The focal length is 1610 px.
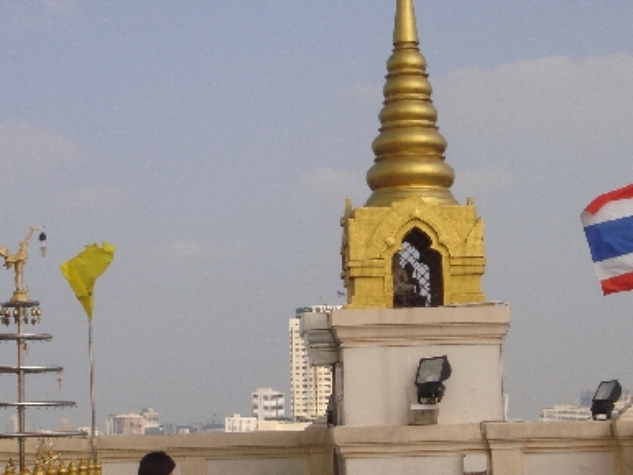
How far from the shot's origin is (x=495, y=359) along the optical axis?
71.6 ft

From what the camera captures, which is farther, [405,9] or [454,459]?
[405,9]

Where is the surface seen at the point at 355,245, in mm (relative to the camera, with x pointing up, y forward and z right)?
(-119, 23306, 572)

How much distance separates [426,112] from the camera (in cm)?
2423

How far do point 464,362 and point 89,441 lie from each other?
5.19 m

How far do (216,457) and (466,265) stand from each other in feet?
16.6

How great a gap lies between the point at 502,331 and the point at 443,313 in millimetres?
866

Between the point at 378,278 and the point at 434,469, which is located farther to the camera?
the point at 378,278

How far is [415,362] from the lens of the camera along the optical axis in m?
21.7

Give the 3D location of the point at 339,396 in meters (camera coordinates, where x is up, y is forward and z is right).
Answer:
(-2.22, 22.43, 0.32)

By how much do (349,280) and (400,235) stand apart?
38.7 inches

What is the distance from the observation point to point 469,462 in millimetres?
18440

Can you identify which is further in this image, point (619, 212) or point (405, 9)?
point (405, 9)

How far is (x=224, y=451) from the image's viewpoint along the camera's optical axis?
20365 mm

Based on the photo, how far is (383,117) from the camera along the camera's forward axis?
24.5 meters

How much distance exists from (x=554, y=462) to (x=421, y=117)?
7.32 m

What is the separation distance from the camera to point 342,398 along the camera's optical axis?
71.1 ft

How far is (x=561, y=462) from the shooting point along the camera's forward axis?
60.5ft

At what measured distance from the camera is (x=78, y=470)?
15.4 meters

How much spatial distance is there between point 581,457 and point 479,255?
5.36m

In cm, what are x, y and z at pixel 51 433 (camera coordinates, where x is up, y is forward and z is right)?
(-219, 1807, -296)
